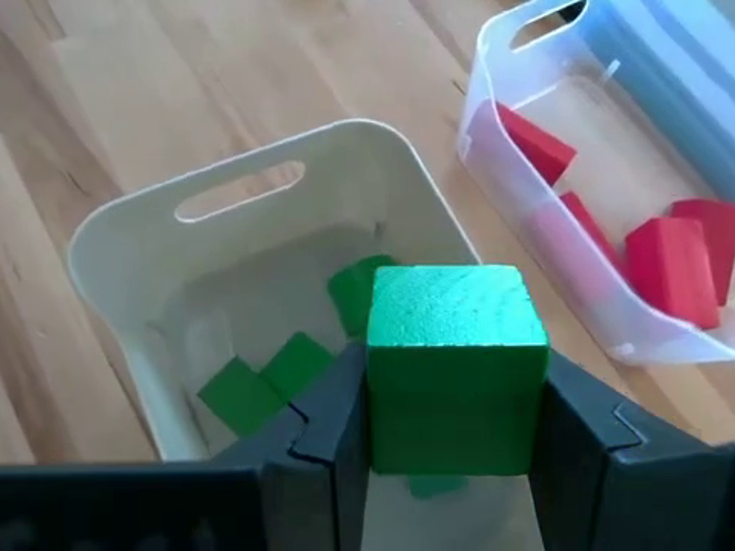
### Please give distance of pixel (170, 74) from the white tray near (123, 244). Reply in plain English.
Measured point to point, pixel (170, 74) and the white tray near (123, 244) are 15.5 cm apart.

